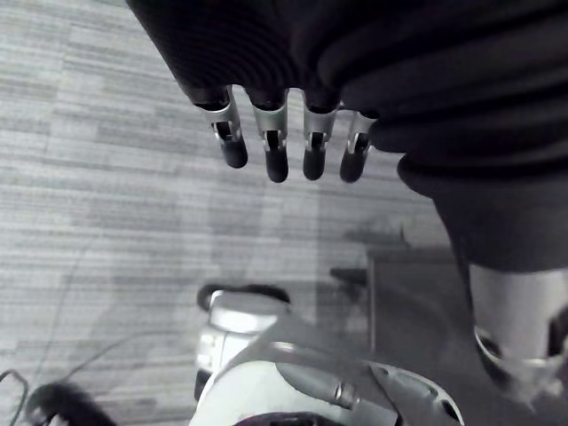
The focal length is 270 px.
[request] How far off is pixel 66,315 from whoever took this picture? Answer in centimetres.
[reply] Around 52 cm
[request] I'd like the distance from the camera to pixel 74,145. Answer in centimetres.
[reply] Around 55 cm
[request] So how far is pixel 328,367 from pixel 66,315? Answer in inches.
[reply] Around 23 in
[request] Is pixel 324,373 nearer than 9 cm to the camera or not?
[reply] No
